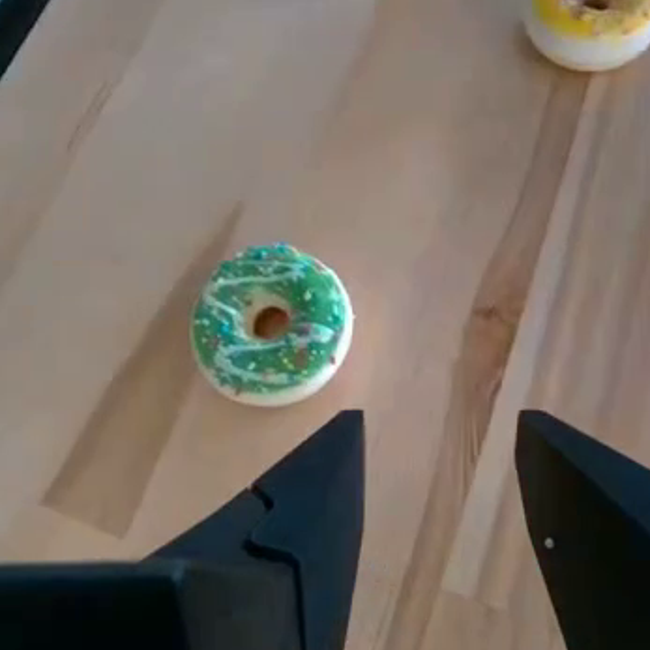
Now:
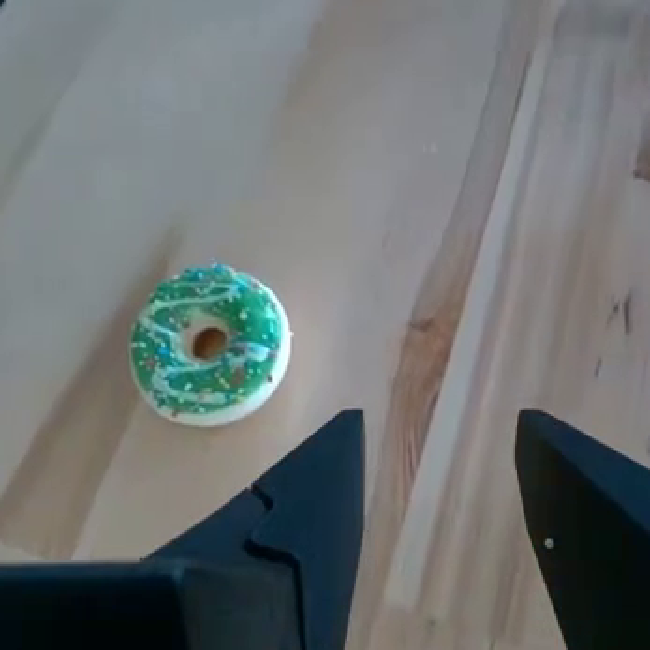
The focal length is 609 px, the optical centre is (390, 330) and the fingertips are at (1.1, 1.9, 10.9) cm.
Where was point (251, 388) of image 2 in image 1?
[314, 370]
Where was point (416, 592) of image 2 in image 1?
[476, 578]
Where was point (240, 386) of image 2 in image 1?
[304, 367]
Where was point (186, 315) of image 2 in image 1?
[249, 294]
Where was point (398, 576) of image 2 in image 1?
[456, 562]
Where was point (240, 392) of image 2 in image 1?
[304, 373]
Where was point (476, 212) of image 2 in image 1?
[542, 200]
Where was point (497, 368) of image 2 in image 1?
[561, 358]
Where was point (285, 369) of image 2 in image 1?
[347, 352]
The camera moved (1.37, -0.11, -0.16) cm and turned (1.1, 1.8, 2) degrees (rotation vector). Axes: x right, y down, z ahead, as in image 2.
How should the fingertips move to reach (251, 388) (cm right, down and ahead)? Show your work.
Same point in image 1: (314, 370)
Lens distortion: small
Corrected for the turn = (314, 370) rotated by (-1.1, -1.8, -2) degrees = (296, 385)
Shift in x = 296 - 251 = 45 px
Pixels from centre = 296 - 390 = -94 px
Depth = (focal length · move right - pixels from centre · move ahead) / shift = (609 · 1.37 - (-94) · (-0.16)) / 45 = (834.33 - 15.04) / 45 = 819.29 / 45 = 18.2 cm
Right of the camera = (x - centre x) · depth / focal length = (251 - 390) · 18.2 / 609 = -4.2 cm
Down from the camera = (y - centre y) · depth / focal length = (388 - 330) · 18.2 / 609 = 1.7 cm
From the fingertips = (right, down, depth) - fingertips = (-4.2, 1.7, 18.2) - (1.1, 1.9, 10.9) = (-5.3, -0.2, 7.3) cm
Between the fingers? no
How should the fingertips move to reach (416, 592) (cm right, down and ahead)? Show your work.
Same point in image 1: (476, 578)
Lens distortion: small
Corrected for the turn = (476, 578) rotated by (-1.1, -1.8, -2) degrees = (466, 588)
Shift in x = 466 - 416 = 50 px
Pixels from centre = 466 - 390 = 76 px
Depth = (focal length · move right - pixels from centre · move ahead) / shift = (609 · 1.37 - 76 · (-0.16)) / 50 = (834.33 - (-12.16)) / 50 = 846.49 / 50 = 16.9 cm
Right of the camera = (x - centre x) · depth / focal length = (416 - 390) · 16.9 / 609 = 0.7 cm
Down from the camera = (y - centre y) · depth / focal length = (592 - 330) · 16.9 / 609 = 7.3 cm
From the fingertips = (right, down, depth) - fingertips = (0.7, 7.3, 16.9) - (1.1, 1.9, 10.9) = (-0.4, 5.4, 6.0) cm
Between the fingers? no
